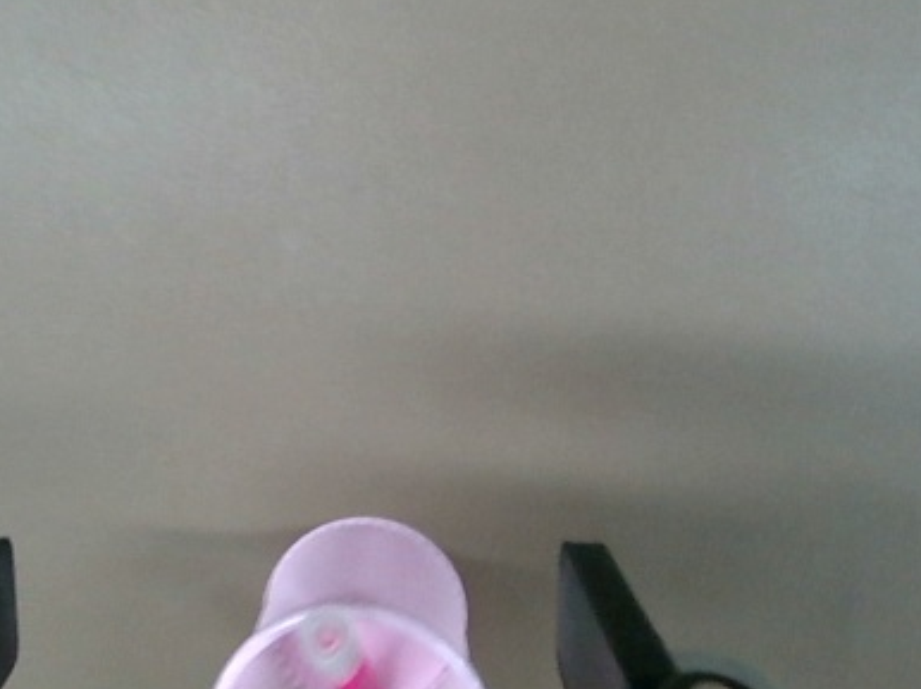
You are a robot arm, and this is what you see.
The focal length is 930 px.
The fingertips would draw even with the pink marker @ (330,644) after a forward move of 0.19 metres.
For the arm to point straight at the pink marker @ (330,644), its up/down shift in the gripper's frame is 0.11 metres down.
